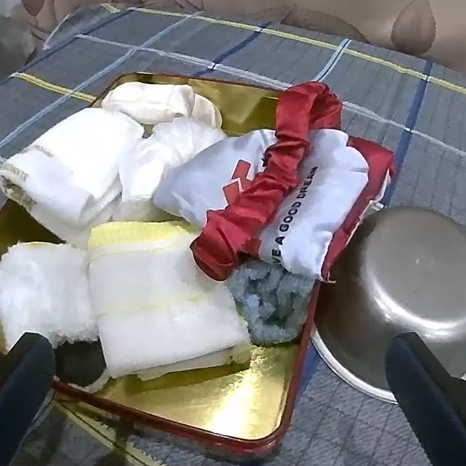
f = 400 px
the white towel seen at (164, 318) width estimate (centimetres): 6.3
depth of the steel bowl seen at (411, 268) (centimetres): 18.9
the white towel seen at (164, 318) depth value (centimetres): 17.4
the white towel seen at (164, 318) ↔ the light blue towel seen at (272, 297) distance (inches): 2.0
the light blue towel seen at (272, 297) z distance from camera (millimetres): 185
